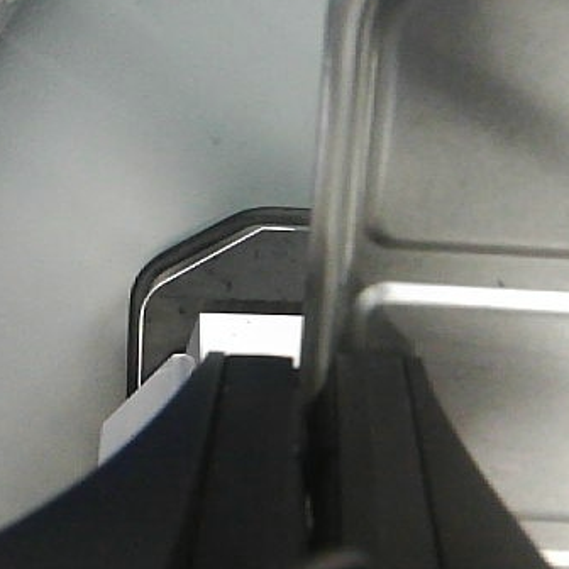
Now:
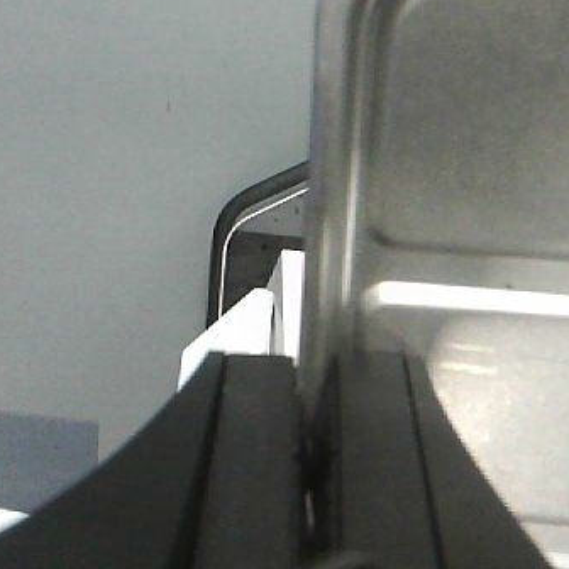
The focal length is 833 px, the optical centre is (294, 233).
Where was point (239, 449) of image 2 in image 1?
on the gripper
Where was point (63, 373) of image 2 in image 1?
out of view
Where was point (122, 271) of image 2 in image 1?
[17, 365]
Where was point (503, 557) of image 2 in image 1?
on the gripper
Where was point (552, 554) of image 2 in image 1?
out of view
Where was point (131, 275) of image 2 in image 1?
[26, 368]
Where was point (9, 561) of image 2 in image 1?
on the gripper
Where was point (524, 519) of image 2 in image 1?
out of view
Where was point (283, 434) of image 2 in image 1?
on the gripper
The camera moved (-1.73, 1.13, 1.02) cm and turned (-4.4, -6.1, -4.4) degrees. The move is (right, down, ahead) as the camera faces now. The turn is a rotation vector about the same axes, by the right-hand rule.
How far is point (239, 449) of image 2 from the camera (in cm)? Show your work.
In image 1: it moves with the camera, so can't triangulate
Estimated depth ≈ 9.9 cm
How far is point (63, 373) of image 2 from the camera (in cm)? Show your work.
In image 1: out of view, so can't triangulate
Estimated depth ≈ 104.7 cm
